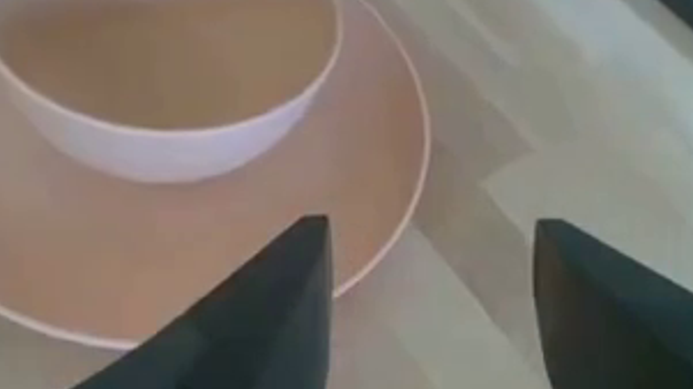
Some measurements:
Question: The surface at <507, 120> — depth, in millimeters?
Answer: 450mm from the camera.

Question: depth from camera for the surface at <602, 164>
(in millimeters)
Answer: Estimated at 452mm.

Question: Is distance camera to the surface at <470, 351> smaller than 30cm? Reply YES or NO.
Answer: NO

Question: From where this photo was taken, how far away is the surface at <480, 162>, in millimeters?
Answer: Maybe 430mm.

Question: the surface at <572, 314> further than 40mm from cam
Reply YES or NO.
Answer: YES

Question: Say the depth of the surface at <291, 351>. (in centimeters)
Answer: Depth: 7.0cm.

